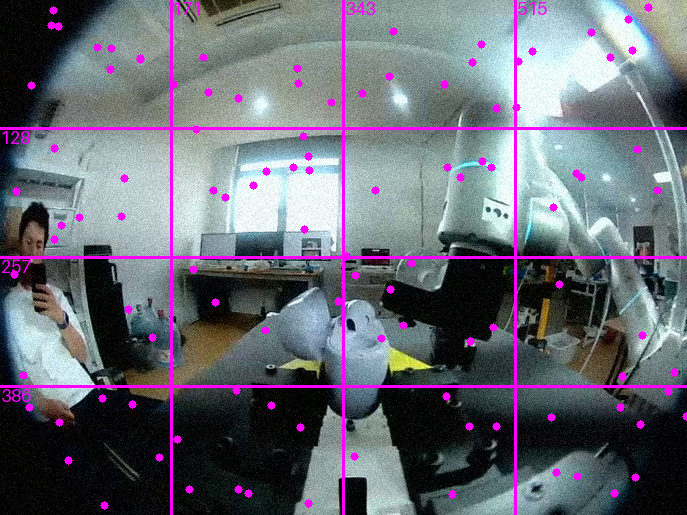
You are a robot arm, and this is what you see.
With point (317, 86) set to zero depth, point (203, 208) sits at 2.7 feet.
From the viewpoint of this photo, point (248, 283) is 9.2 feet away.
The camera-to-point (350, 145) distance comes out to 9.1 feet.
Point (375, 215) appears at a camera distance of 9.3 feet.
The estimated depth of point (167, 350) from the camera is 4.0 feet.
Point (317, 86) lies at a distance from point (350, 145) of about 3.7 feet.
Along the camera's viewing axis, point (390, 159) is 9.2 feet out.
